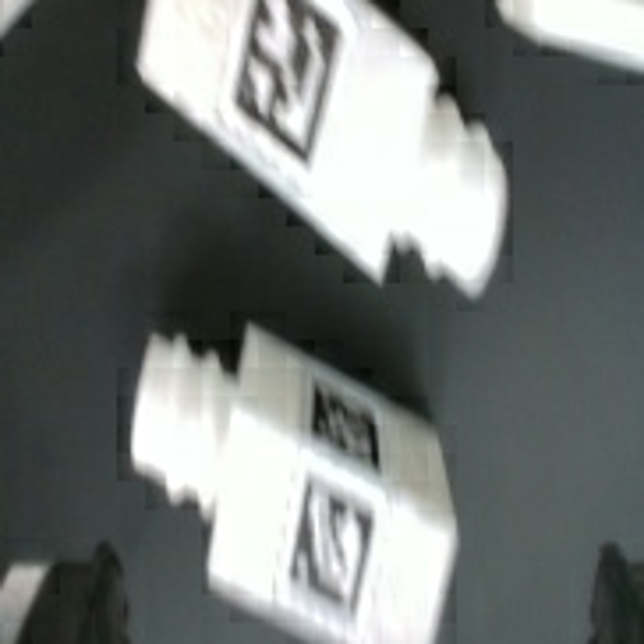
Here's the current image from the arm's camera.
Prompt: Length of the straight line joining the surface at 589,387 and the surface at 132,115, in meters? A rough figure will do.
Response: Approximately 0.14 m.

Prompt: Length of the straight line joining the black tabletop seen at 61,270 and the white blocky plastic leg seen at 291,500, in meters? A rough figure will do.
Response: Approximately 0.08 m.

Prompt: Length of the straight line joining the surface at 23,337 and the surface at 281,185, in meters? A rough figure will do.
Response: Approximately 0.09 m.

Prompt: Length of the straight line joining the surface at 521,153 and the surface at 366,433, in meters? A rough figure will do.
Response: Approximately 0.06 m.

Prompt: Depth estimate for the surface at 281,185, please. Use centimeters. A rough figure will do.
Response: Approximately 15 cm.

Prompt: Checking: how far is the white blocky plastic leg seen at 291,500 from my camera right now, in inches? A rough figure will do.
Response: Approximately 6 in.

